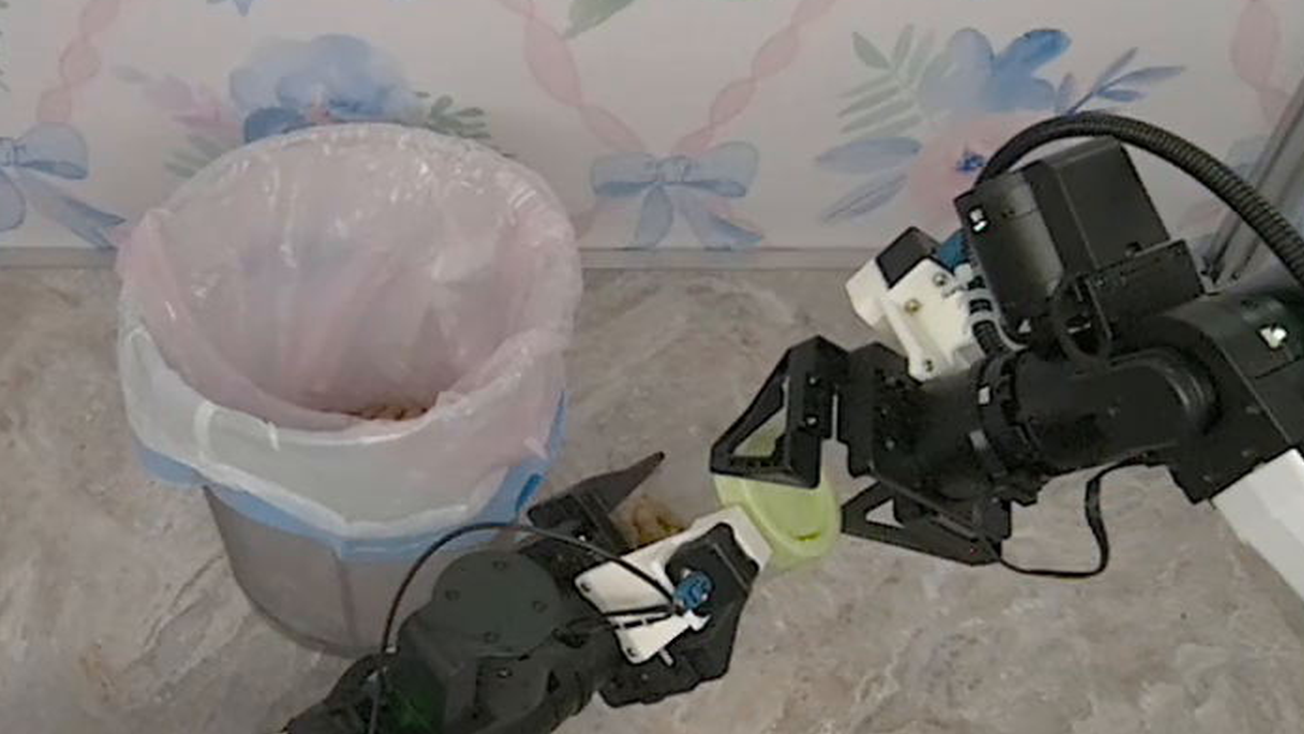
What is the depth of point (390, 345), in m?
1.02
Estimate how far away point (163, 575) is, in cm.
103.5
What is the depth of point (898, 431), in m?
0.62
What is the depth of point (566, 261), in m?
0.84
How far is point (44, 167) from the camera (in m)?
1.20
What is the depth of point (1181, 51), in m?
1.11
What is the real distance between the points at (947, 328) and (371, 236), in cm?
40.8
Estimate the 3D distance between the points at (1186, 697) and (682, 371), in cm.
44.0
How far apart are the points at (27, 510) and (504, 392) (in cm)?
47.2
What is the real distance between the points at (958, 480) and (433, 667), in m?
0.24
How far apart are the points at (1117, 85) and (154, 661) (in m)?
0.88
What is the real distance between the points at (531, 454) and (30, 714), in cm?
40.8
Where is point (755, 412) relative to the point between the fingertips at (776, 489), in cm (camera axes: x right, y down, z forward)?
-2.0, -3.9, -5.0
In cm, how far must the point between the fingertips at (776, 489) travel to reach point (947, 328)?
11.8
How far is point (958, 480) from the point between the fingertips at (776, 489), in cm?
12.0
